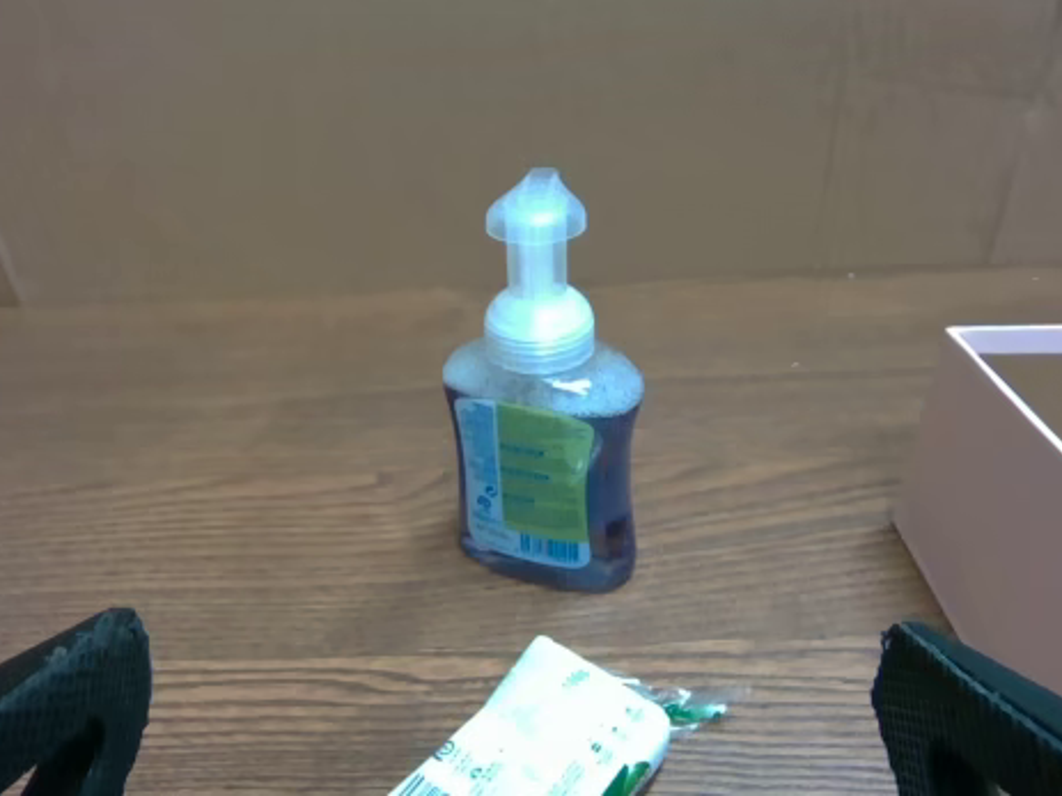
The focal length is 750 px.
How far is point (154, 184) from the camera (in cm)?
57.2
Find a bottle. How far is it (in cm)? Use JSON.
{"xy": [544, 386], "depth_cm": 28.0}
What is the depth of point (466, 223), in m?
0.591
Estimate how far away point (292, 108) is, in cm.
54.4
